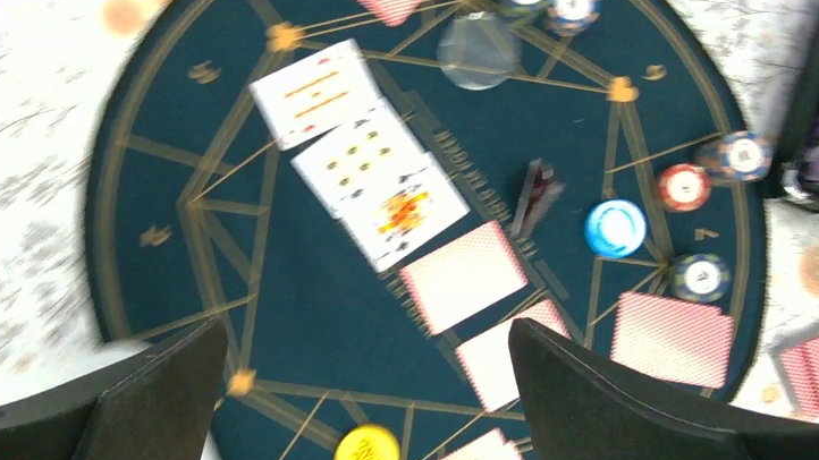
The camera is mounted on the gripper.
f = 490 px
range to the top card near <317, 92> from gripper tips:
12.3 inches.
side shift to align with the red chip near <684, 179>:
Right 10.4 inches.
TCP to the red chip near <684, 179> along tool axis:
9.4 inches.
